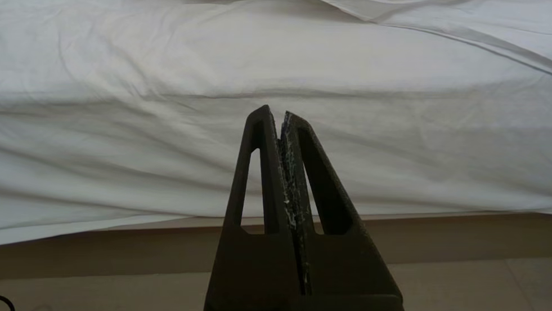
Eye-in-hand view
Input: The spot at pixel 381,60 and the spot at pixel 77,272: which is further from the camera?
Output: the spot at pixel 77,272
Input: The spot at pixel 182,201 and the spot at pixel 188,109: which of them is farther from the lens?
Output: the spot at pixel 182,201
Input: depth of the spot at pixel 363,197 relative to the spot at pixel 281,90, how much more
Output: 10.1 centimetres
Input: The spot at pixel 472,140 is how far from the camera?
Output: 49.0 centimetres
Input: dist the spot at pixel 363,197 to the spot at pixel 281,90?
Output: 20.7 centimetres
